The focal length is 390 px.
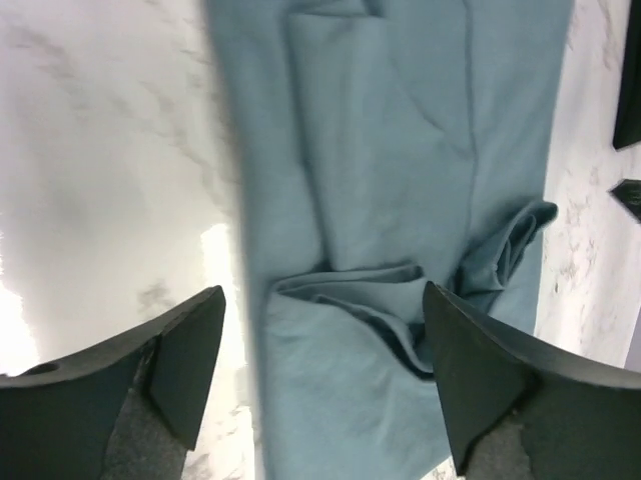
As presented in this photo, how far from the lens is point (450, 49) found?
24.5cm

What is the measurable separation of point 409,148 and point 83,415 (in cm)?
22.5

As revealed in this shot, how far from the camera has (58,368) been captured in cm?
7.1

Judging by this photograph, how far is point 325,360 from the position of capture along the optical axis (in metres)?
0.26

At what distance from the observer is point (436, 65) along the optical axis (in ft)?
0.79

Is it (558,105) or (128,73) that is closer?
(128,73)

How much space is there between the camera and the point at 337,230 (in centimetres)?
23.5

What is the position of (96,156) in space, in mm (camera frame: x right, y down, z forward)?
(-93, -35, 158)

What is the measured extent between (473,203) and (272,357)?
187mm

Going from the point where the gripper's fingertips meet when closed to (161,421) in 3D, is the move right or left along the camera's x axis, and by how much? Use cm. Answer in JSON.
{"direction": "left", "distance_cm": 3.7}

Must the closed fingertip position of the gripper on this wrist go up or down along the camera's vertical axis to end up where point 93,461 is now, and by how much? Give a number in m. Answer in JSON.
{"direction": "down", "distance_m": 0.020}

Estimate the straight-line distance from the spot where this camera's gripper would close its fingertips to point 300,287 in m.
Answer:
0.08

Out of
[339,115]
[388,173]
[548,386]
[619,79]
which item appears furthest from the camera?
[619,79]

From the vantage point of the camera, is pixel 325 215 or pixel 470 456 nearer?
pixel 470 456

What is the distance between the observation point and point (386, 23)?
0.702ft

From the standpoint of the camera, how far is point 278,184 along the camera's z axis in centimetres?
20.7

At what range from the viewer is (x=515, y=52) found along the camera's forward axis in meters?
0.28

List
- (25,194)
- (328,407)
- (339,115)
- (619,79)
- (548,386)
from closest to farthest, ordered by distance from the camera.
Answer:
1. (548,386)
2. (25,194)
3. (339,115)
4. (328,407)
5. (619,79)

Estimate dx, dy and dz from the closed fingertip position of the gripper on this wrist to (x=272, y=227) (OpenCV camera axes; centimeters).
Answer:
(-2.7, -2.6, 6.2)

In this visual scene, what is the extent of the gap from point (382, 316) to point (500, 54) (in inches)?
7.84

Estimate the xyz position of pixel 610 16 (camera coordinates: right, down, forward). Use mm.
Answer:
(243, -193, 332)

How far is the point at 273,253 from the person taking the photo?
21.6 cm

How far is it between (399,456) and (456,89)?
0.28 meters

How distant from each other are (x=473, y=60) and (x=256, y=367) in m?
0.24

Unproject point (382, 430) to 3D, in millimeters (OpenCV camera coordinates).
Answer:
(44, 150, 310)

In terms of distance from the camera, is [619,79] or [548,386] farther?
[619,79]

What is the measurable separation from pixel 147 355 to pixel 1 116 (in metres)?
0.12
